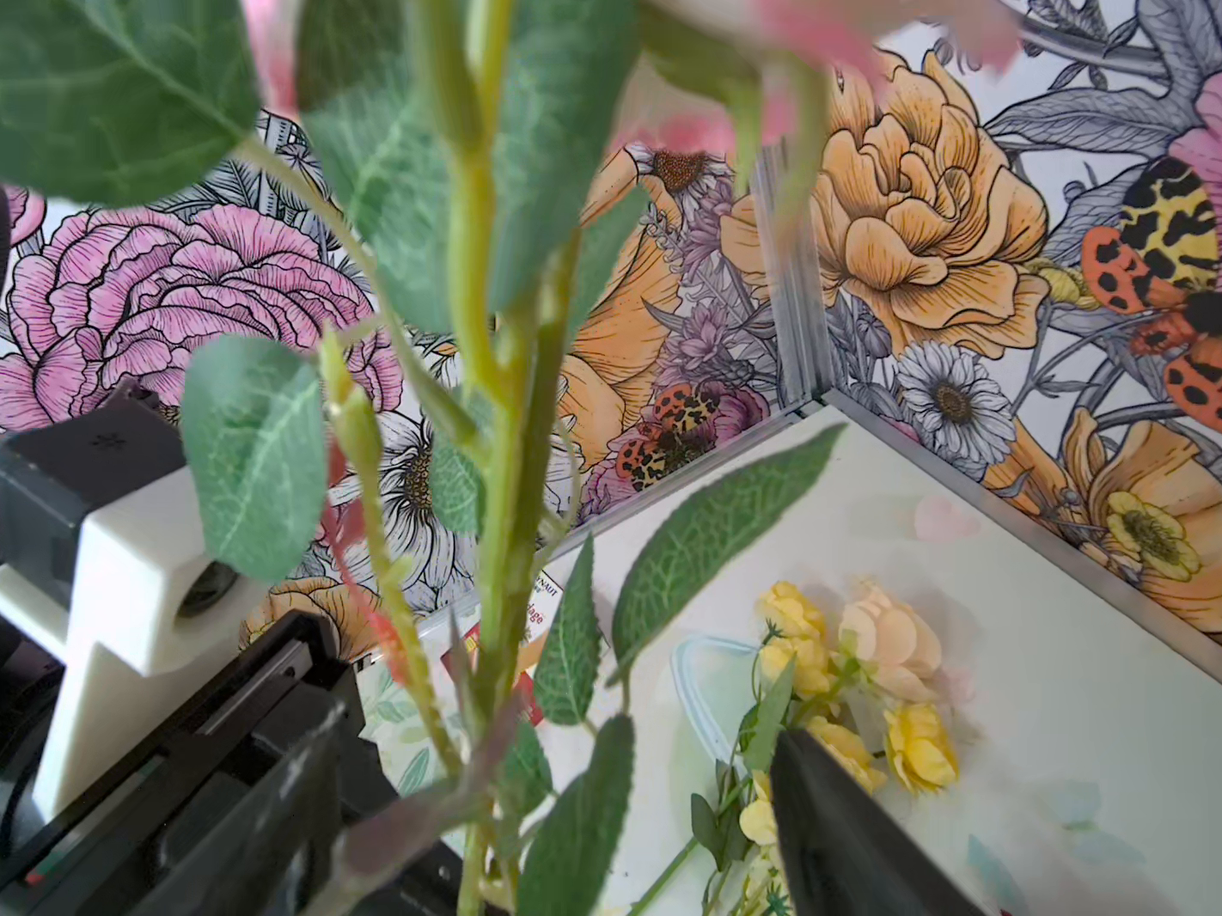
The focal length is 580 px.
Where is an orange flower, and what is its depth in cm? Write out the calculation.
Position in the image: (927, 222)
Endpoints: (925, 341), (938, 61)
Apparent size = sqrt((938 - 925)^2 + (341 - 61)^2) = 280 px
True size: about 20.6 cm
Depth = focal length * true size / apparent size = 580 * 20.6 / 280 = 42.7 cm
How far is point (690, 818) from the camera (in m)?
0.418
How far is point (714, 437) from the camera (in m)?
0.720
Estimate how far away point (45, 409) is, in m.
0.501
